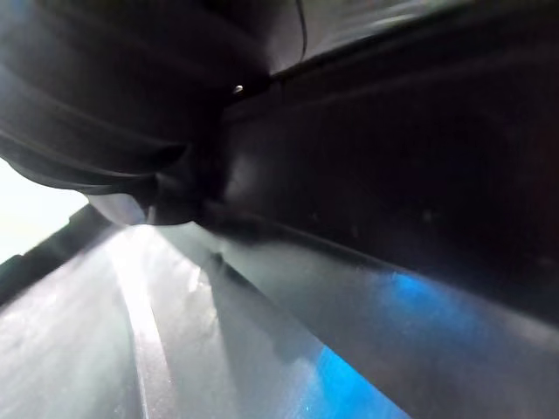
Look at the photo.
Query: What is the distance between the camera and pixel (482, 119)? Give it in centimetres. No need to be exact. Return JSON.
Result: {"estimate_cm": 3}
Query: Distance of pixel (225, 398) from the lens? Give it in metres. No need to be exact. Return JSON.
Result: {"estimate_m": 0.08}
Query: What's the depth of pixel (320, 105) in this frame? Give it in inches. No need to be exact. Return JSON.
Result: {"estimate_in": 2}
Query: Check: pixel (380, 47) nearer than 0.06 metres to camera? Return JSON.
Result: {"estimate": true}
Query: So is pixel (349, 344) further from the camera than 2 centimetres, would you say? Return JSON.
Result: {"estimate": true}
